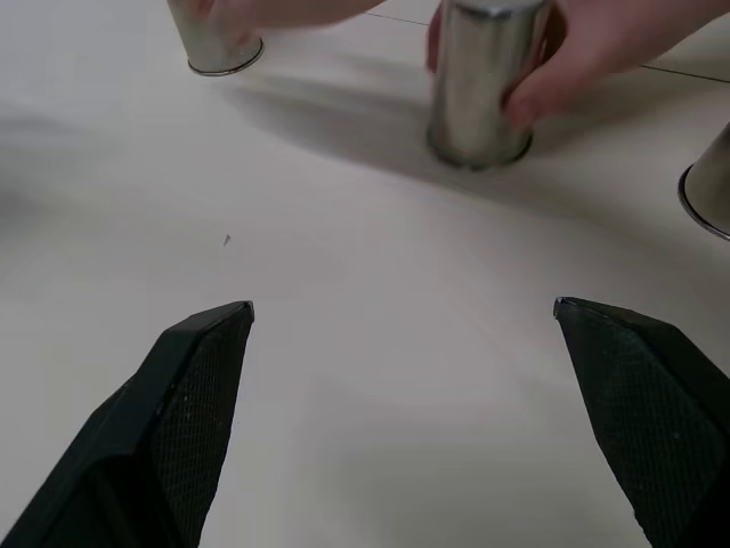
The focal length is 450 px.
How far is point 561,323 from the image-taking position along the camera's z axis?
0.102 metres

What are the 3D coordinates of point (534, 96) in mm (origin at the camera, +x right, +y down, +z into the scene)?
(82, -83, 210)

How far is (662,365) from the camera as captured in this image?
68 millimetres

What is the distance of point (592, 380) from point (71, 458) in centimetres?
8.9

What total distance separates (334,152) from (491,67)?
10.0 centimetres

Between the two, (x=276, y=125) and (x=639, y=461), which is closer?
(x=639, y=461)

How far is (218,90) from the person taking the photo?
319 millimetres

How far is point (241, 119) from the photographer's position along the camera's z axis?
0.974ft

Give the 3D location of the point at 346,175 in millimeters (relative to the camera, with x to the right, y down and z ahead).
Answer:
(-7, -56, 258)

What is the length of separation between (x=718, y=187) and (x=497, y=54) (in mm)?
122

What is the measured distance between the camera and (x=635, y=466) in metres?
0.073

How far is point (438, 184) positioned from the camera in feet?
0.811

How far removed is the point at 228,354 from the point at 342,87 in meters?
0.260

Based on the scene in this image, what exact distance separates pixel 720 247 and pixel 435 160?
0.478ft

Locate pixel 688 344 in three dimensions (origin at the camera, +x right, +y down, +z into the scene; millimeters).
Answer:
(53, 11, 72)

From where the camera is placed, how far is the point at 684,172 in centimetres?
23.8

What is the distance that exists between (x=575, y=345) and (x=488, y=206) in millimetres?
150

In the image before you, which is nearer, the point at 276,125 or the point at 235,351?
the point at 235,351

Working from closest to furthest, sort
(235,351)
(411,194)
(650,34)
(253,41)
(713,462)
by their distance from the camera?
(713,462) → (235,351) → (650,34) → (411,194) → (253,41)

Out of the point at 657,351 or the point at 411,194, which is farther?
the point at 411,194

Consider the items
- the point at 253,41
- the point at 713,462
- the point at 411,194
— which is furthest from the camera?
the point at 253,41

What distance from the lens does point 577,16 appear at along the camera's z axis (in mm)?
191

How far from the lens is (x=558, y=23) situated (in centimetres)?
20.2
